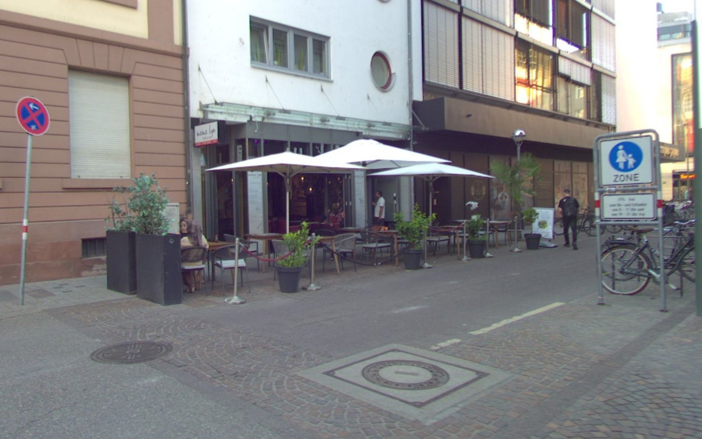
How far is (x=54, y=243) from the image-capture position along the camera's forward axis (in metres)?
9.10

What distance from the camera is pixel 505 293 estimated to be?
826 centimetres

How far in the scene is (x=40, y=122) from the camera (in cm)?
746

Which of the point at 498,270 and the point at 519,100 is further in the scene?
the point at 519,100

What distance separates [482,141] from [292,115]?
32.9 ft

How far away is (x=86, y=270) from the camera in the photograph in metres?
9.56

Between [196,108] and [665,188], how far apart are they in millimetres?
9047

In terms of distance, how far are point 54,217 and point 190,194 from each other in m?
2.94

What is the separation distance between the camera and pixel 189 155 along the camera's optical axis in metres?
11.2

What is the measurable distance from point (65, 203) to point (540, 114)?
72.9 feet

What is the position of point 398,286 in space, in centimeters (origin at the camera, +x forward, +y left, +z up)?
(906, -81, -113)

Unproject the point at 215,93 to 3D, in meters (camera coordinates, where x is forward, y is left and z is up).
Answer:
(11.82, 3.25, 2.93)

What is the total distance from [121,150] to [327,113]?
6206 mm

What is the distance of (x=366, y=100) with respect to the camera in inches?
625

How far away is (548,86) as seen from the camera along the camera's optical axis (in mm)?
25660

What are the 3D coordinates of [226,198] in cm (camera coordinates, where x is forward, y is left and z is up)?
(1414, 355, 57)

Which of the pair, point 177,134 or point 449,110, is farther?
point 449,110

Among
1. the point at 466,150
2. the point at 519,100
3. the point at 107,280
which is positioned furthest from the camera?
the point at 519,100

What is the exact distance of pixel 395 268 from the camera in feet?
36.2

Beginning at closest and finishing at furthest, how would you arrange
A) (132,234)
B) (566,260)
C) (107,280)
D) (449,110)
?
(132,234) < (107,280) < (566,260) < (449,110)

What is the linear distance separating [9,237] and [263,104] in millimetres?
6668

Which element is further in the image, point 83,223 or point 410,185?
point 410,185

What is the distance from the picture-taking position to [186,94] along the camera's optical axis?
11.0 m
